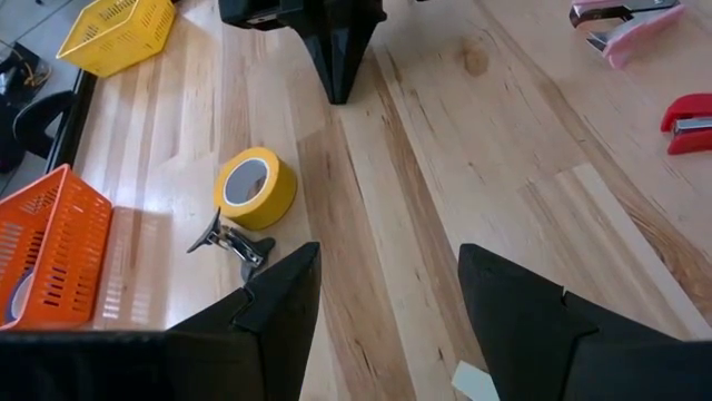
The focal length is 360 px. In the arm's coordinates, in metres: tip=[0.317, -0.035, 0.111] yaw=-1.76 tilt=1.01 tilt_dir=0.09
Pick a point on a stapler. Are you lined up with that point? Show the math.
Stapler: at (649, 16)
Spot straight below the gripper: (461, 344)
Offset right in the image ≈ 0.142 m
Offset up in the image ≈ 0.163 m
Image right, in the arm's axes = (cos(yaw), sin(yaw)) = (cos(-1.76), sin(-1.76)) = (-0.188, -0.982)
Image up, in the arm's axes = (-sin(yaw), cos(yaw)) = (0.982, -0.188)
Move = offset right · image right + offset up · image up = 0.142 · (-0.188, -0.982) + 0.163 · (0.982, -0.188) = (0.133, -0.170) m
Goal = tip + move = (0.317, -0.035) + (0.133, -0.170) = (0.450, -0.205) m
Distance to move = √(0.133² + (-0.170)²) = 0.216 m
Lined up (within 0.02 m)? 0.216 ≥ 0.02, so no
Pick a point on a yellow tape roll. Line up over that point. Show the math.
Yellow tape roll: at (256, 211)
Spot straight below the gripper: (461, 344)
Offset right in the image ≈ -0.126 m
Offset up in the image ≈ 0.097 m
Image right, in the arm's axes = (cos(yaw), sin(yaw)) = (cos(-1.76), sin(-1.76)) = (-0.188, -0.982)
Image up, in the arm's axes = (-sin(yaw), cos(yaw)) = (0.982, -0.188)
Move = offset right · image right + offset up · image up = -0.126 · (-0.188, -0.982) + 0.097 · (0.982, -0.188) = (0.119, 0.105) m
Goal = tip + move = (0.317, -0.035) + (0.119, 0.105) = (0.436, 0.070) m
Distance to move = √(0.119² + 0.105²) = 0.159 m
Lined up already (within 0.02 m)? 0.159 ≥ 0.02, so no
